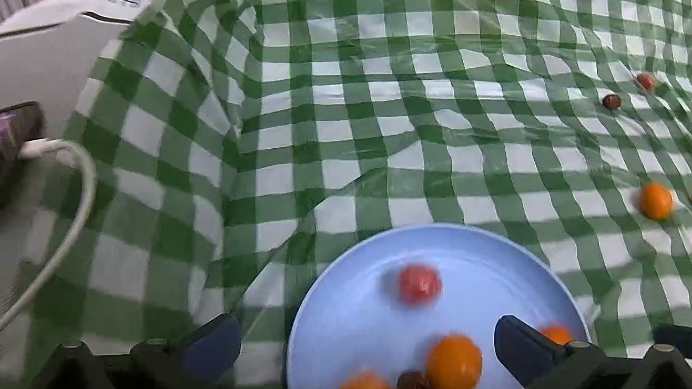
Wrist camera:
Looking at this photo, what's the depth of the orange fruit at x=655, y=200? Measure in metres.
0.318
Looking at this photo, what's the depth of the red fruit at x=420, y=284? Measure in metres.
0.263
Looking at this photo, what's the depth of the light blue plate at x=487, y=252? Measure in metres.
0.283
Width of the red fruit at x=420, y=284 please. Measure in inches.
1.2
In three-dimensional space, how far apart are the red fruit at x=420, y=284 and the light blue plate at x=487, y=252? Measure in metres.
0.060
